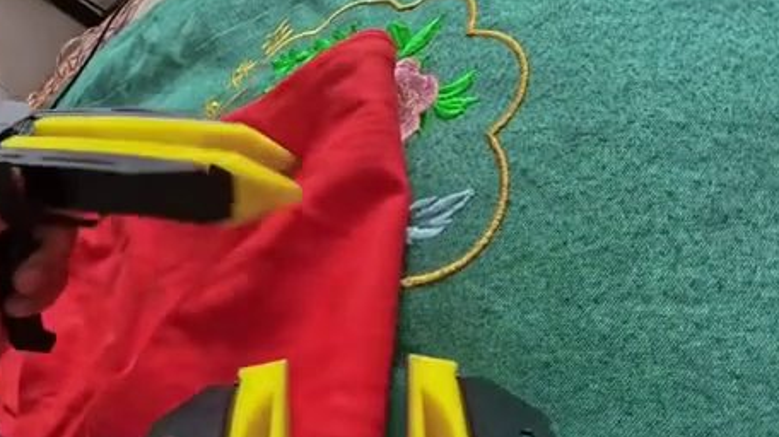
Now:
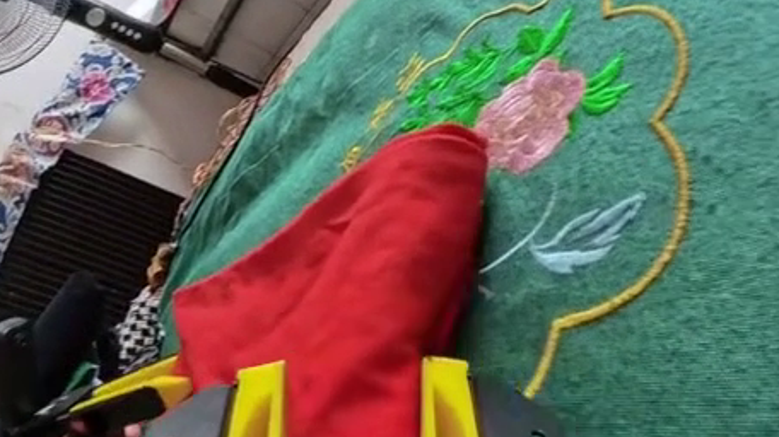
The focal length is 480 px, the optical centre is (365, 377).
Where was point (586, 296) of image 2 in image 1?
[422, 263]
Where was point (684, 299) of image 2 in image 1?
[495, 273]
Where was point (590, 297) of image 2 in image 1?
[425, 265]
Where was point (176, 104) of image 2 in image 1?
[13, 27]
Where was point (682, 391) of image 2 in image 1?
[489, 338]
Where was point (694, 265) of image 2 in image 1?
[504, 249]
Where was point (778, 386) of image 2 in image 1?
[554, 336]
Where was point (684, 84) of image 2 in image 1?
[518, 108]
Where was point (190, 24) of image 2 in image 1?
out of view
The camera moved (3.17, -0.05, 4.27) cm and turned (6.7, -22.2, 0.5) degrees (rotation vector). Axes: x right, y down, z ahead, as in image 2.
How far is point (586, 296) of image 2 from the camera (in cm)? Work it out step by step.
Same point in image 1: (422, 263)
Lens distortion: too large to triangulate
Depth by eye ~ 16.5 cm
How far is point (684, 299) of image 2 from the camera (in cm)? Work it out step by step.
Same point in image 1: (495, 273)
Lens distortion: too large to triangulate
Depth by eye ~ 13.1 cm
